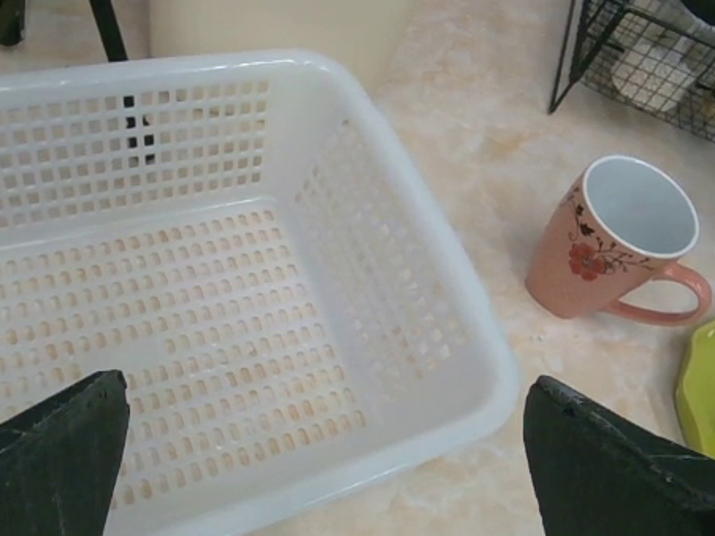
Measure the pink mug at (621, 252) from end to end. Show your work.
Physical span ≈ 11.1 cm
Opposite edges: (617, 315), (628, 157)
Span in pixels = √((628 - 617)² + (315 - 157)²) = 158 px
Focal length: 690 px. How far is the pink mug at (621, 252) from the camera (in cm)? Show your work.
Distance from the camera = focal length · physical span / span in pixels = 690 · 11.1 / 158 = 48.5 cm
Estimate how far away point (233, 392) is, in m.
0.412
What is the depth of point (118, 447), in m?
0.144
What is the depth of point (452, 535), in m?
0.403
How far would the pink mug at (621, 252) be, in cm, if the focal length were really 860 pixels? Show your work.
Distance from the camera = focal length · physical span / span in pixels = 860 · 11.1 / 158 = 60.4 cm
